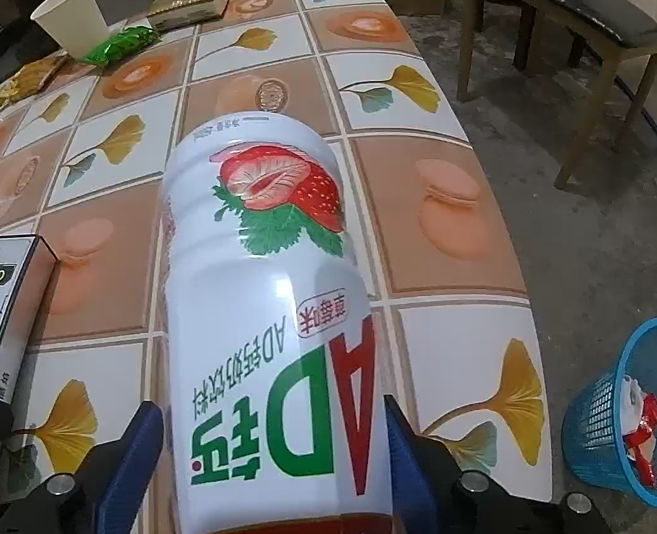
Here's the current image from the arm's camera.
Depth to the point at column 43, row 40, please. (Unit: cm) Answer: 89.4 centimetres or so.
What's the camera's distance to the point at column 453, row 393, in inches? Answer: It's 5.3 inches away.
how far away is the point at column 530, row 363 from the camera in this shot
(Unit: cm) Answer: I'd estimate 15.2 centimetres.
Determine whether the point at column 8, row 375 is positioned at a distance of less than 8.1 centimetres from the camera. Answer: no
